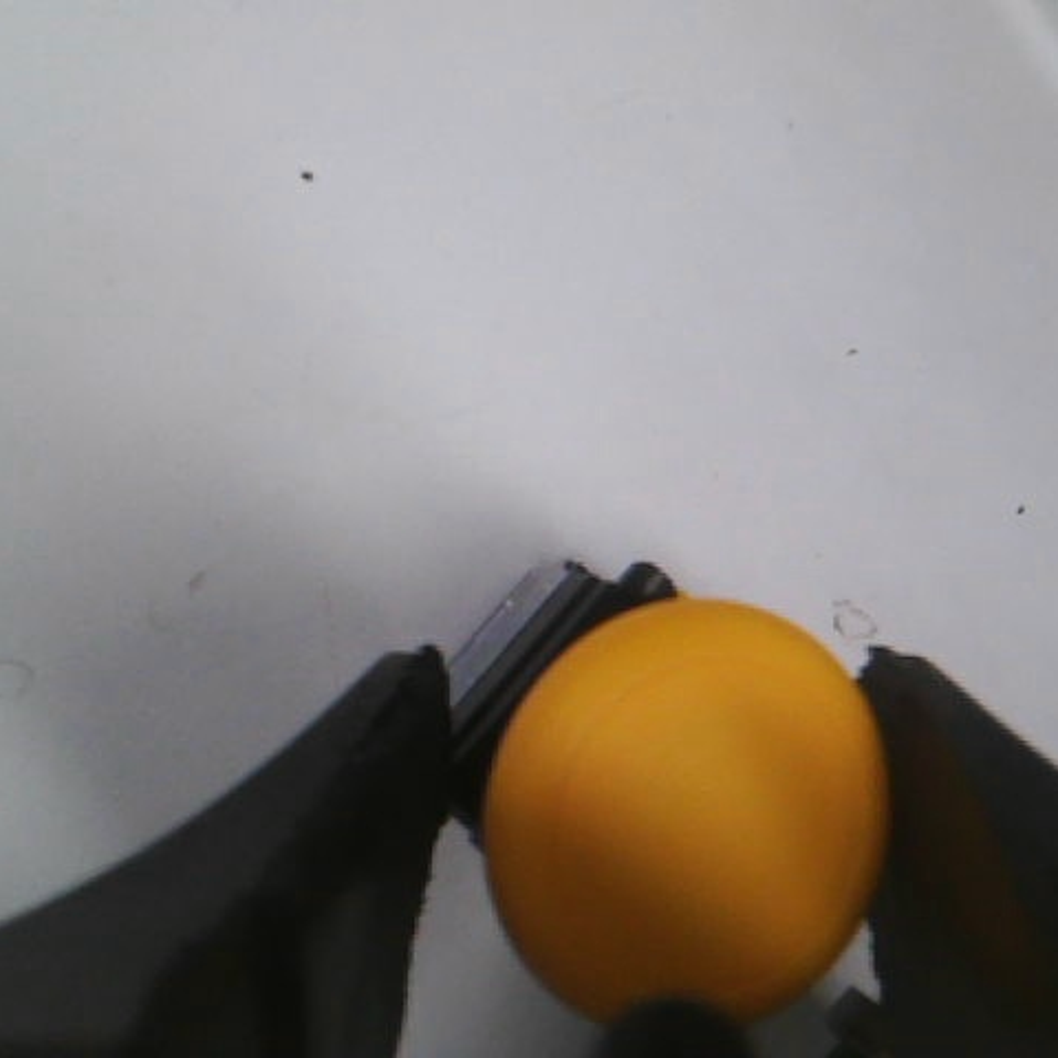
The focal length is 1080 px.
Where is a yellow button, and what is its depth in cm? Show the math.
Location: (684, 821)
Edges: (486, 810), (887, 810)
Size in the image = 887 − 486 = 401 px
Physical size ≈ 3.8 cm
Depth = focal length × physical size / size in the image = 1080 × 3.8 / 401 = 10.2 cm
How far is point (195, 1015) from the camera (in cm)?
6.3
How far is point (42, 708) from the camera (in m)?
0.145
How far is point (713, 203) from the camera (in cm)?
18.4
